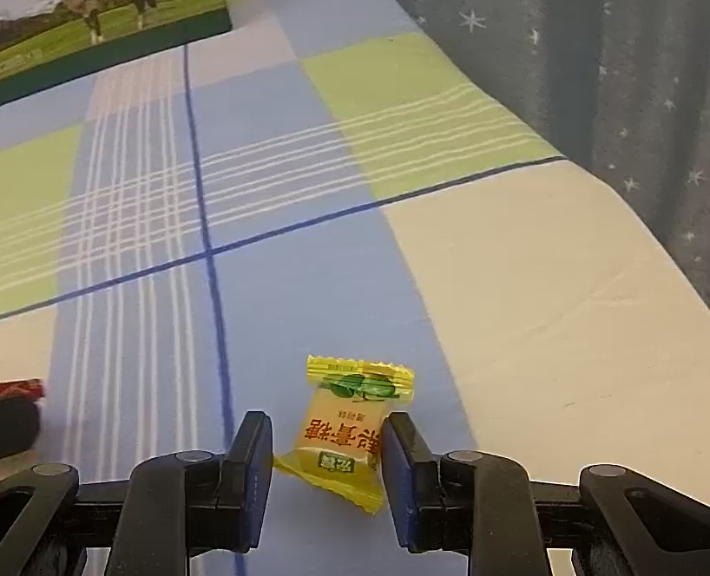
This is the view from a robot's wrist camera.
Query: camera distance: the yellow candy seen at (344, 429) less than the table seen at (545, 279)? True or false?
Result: True.
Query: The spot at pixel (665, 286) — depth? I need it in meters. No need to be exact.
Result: 0.23 m.
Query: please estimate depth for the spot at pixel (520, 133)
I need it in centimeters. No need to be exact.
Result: About 31 cm.
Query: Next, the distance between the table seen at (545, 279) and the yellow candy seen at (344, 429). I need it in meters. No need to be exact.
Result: Around 0.12 m, point to point.
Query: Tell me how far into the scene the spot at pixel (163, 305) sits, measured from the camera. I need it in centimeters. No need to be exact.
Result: Its depth is about 26 cm.
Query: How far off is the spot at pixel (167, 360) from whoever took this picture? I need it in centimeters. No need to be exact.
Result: About 24 cm from the camera.
